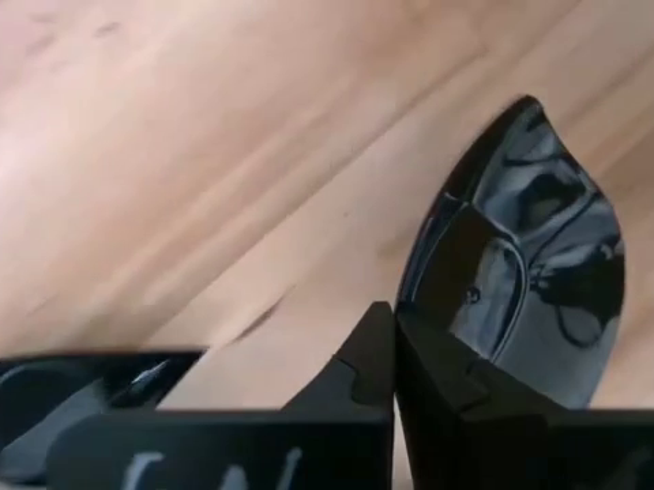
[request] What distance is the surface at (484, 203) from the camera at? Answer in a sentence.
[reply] In camera coordinates, the surface at (484, 203) has a depth of 14.4 centimeters.
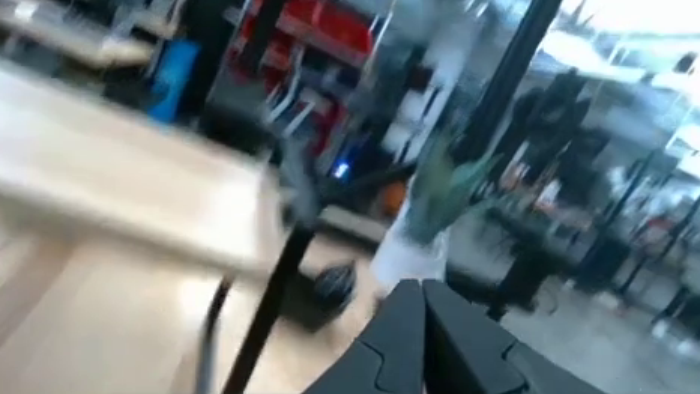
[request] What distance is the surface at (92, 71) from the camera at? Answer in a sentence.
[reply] In camera coordinates, the surface at (92, 71) has a depth of 190.9 centimeters.
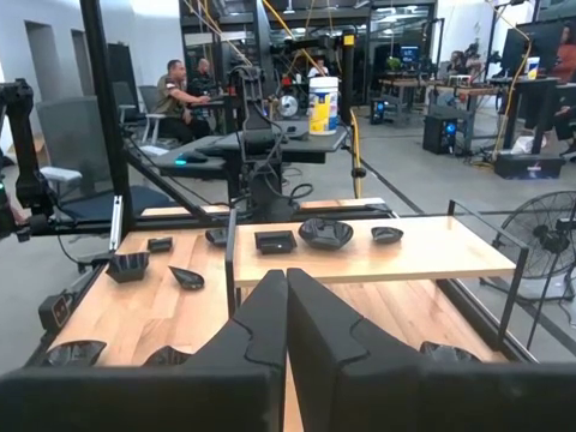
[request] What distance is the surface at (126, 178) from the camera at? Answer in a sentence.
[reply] In camera coordinates, the surface at (126, 178) has a depth of 99.6 centimeters.
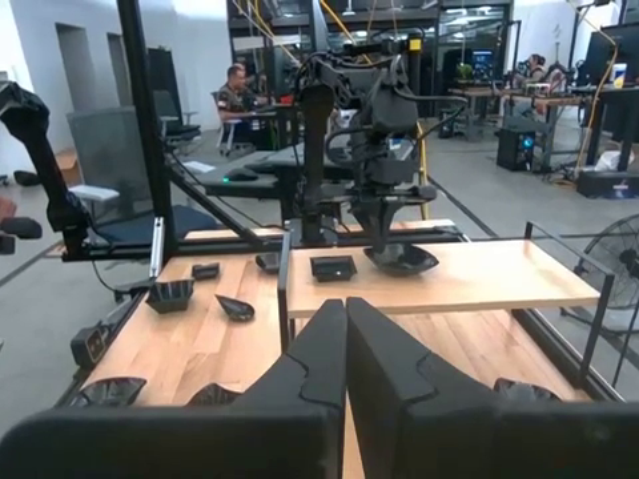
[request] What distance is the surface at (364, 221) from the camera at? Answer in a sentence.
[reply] In camera coordinates, the surface at (364, 221) has a depth of 63.8 centimeters.
